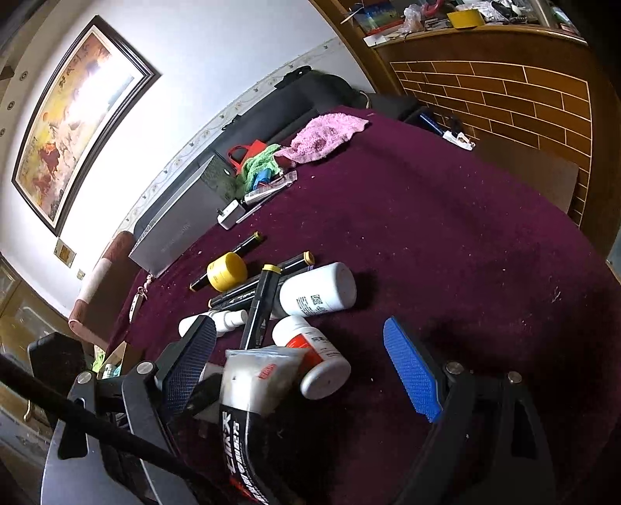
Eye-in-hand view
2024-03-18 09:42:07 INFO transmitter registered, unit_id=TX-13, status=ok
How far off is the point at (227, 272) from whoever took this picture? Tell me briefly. Close to 25.6 cm.
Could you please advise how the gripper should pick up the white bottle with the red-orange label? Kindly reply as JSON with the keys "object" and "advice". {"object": "white bottle with red-orange label", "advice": "Grip it gently around the sides of its body, avoid squeezing too hard, and take care not to disturb the items touching it."}
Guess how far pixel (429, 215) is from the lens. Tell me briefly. The depth is 17.3 cm.
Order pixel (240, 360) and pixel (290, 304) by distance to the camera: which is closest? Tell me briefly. Pixel (240, 360) is closest.
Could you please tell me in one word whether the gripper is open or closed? Open
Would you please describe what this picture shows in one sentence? A tilted view shows a gripper over a dark purple cloth-covered surface scattered with white bottles, black and yellow stick-like items, a black and clear pouch and some colourful cloths, with a framed picture on the wall behind.
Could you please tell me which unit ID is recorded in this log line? The recorded unit ID is TX-13.
